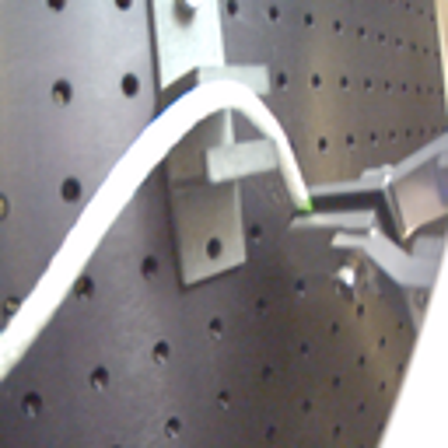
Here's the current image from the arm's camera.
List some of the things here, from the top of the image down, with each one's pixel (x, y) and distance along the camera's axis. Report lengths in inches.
metal bracket: [190, 43]; 5.2 in
metal bracket: [250, 159]; 4.7 in

